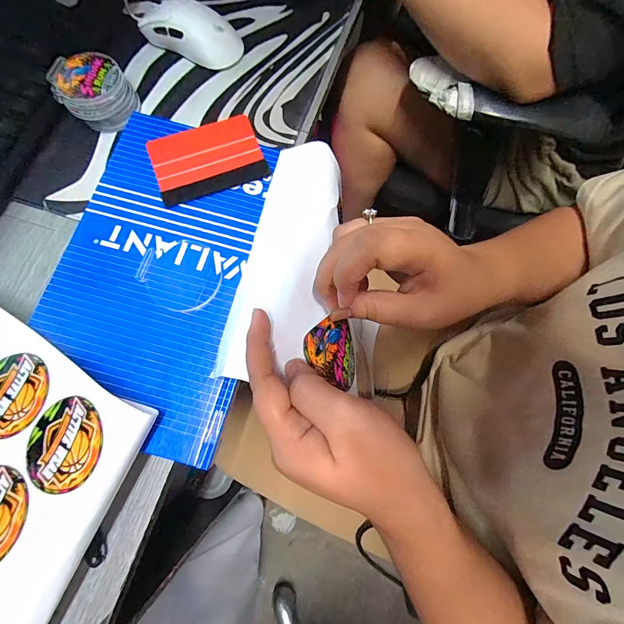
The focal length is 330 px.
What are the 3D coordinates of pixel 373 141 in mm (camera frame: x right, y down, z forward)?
(110, -307, 591)

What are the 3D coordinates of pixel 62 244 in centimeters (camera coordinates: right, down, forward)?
(-24.4, -6.6, 32.1)

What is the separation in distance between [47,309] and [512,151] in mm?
661

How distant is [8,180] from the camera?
0.330 meters

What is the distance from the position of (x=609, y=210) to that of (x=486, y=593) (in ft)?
1.007

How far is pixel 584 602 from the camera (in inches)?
6.54

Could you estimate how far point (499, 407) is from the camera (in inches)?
10.78

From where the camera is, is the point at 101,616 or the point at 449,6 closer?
the point at 101,616

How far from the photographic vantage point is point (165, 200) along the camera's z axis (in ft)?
0.984

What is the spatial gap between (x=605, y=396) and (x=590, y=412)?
1.4 centimetres

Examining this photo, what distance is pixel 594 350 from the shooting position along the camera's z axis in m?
0.217

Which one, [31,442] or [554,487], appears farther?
[31,442]

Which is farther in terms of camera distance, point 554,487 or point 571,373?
point 571,373

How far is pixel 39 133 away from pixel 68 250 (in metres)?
0.159

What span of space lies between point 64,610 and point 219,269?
279mm

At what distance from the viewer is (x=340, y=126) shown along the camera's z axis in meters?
0.581

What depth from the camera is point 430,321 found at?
0.688 ft

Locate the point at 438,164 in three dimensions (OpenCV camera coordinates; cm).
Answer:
(23.4, -27.1, 60.5)

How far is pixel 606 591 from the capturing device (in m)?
0.155

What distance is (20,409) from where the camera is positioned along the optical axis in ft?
0.775

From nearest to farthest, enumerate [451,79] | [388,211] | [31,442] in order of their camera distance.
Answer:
[31,442] → [451,79] → [388,211]

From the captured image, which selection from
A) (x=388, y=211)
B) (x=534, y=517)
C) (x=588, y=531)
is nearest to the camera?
(x=588, y=531)

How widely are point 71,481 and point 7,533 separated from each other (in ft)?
0.155
